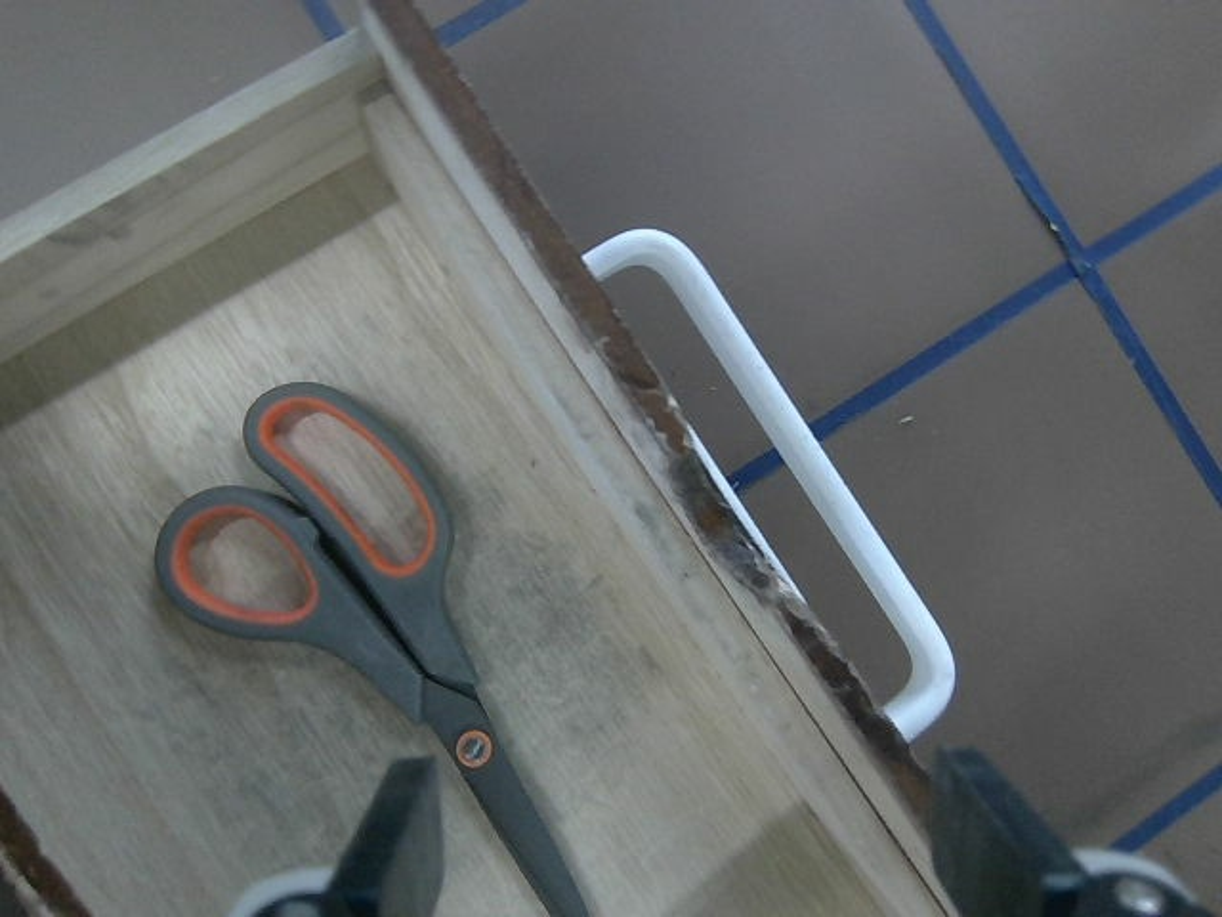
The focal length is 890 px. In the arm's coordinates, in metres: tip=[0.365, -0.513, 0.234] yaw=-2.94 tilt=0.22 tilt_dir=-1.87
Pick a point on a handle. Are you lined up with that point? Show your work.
Handle: pixel (405, 587)
Where the gripper would land: (618, 679)
Error right in the image ≈ -0.063 m
Error up in the image ≈ 0.031 m
Image right, in the arm's axes = (cos(yaw), sin(yaw)) = (cos(-2.94), sin(-2.94)) = (-0.980, -0.200)
Image up, in the arm's axes = (-sin(yaw), cos(yaw)) = (0.200, -0.980)
Move = error right × image right + error up × image up = -0.063 × (-0.980, -0.200) + 0.031 × (0.200, -0.980) = (0.068, -0.018) m
Goal = tip + move = (0.365, -0.513) + (0.068, -0.018) = (0.433, -0.531) m
Length of the move = √(0.068² + (-0.018)²) = 0.070 m
Lined up (within 0.02 m)? 0.070 ≥ 0.02, so no
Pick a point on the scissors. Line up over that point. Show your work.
Scissors: pixel (371, 610)
Where the gripper would land: (618, 679)
Error right in the image ≈ -0.073 m
Error up in the image ≈ 0.025 m
Image right, in the arm's axes = (cos(yaw), sin(yaw)) = (cos(-2.94), sin(-2.94)) = (-0.980, -0.200)
Image up, in the arm's axes = (-sin(yaw), cos(yaw)) = (0.200, -0.980)
Move = error right × image right + error up × image up = -0.073 × (-0.980, -0.200) + 0.025 × (0.200, -0.980) = (0.077, -0.010) m
Goal = tip + move = (0.365, -0.513) + (0.077, -0.010) = (0.442, -0.523) m
Length of the move = √(0.077² + (-0.010)²) = 0.078 m
Already lined up (within 0.02 m)? 0.078 ≥ 0.02, so no
